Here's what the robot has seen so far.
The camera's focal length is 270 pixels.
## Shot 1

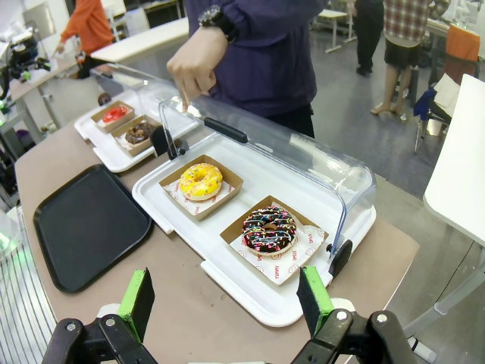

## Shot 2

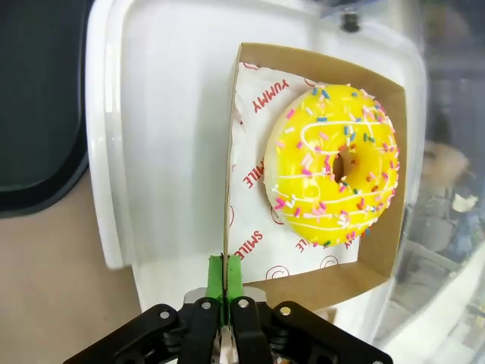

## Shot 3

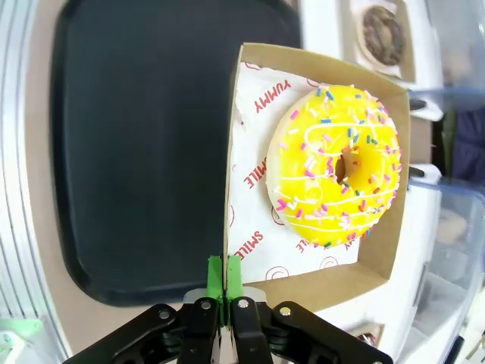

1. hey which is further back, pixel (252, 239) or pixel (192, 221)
pixel (192, 221)
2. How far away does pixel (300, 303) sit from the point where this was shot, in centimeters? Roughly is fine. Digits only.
16
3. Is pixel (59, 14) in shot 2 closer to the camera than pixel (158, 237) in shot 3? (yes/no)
yes
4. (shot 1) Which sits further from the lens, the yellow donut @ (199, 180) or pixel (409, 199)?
pixel (409, 199)
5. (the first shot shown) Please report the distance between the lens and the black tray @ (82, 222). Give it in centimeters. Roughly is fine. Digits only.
56
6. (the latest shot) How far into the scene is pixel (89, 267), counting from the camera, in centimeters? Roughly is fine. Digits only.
25
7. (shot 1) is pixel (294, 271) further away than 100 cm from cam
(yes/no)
no
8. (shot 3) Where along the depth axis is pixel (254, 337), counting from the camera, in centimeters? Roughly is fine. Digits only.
8
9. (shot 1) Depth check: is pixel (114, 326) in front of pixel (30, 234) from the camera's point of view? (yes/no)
yes
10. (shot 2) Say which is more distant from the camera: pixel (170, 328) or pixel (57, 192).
pixel (57, 192)
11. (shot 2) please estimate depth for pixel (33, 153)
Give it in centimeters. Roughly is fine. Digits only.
13
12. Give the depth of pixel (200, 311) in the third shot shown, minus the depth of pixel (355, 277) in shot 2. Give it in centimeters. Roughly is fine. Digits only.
-9
